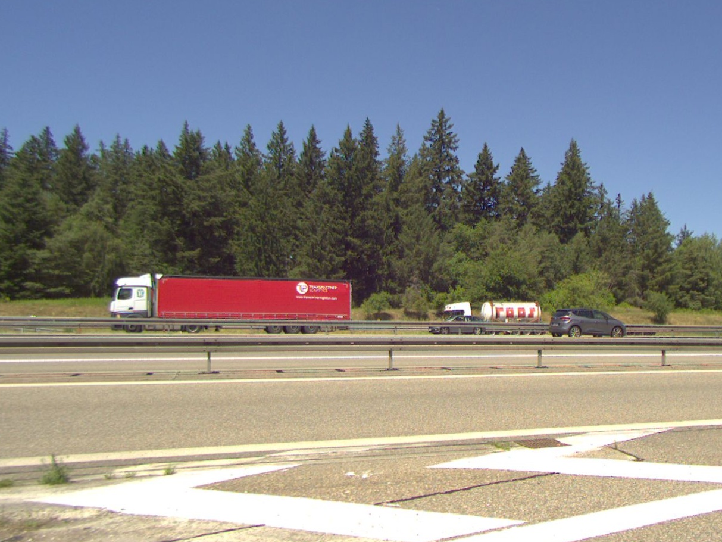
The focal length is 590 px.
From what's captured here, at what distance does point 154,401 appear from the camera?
834 centimetres

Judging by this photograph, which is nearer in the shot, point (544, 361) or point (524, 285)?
point (544, 361)

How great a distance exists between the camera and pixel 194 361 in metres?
14.5

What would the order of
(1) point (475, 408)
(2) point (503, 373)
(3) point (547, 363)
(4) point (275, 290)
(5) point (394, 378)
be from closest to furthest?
(1) point (475, 408) < (5) point (394, 378) < (2) point (503, 373) < (3) point (547, 363) < (4) point (275, 290)

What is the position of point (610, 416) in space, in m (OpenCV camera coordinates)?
(3.23, 1.80, 7.24)

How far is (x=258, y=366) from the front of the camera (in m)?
13.4

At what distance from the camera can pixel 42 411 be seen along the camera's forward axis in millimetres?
7499

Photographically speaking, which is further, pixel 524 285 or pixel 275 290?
pixel 524 285

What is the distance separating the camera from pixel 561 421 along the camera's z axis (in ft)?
22.5

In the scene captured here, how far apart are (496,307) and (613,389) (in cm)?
5710

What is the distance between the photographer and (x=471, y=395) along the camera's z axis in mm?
8908

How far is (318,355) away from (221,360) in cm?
283

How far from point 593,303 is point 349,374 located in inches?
2843

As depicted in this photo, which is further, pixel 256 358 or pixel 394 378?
pixel 256 358

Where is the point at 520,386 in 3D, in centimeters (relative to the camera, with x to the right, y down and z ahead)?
(274, 190, 972)

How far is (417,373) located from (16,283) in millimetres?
83381

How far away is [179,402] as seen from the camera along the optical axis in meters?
8.11

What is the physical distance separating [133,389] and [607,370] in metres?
9.57

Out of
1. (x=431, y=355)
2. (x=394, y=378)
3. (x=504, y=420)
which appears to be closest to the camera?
(x=504, y=420)

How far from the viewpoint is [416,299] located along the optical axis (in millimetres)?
73195

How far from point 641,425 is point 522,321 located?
77.2ft

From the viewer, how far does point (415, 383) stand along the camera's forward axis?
33.5 feet

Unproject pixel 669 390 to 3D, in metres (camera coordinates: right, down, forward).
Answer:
(5.36, 1.99, 9.65)
